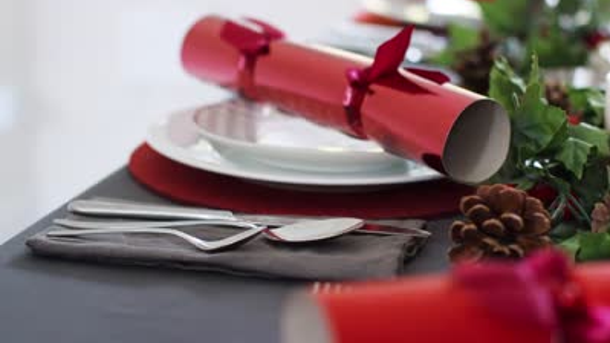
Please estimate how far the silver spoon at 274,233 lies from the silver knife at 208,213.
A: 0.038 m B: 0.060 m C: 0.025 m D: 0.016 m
B
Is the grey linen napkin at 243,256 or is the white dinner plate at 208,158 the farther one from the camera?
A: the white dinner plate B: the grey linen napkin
A
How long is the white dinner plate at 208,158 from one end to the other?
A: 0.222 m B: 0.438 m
A
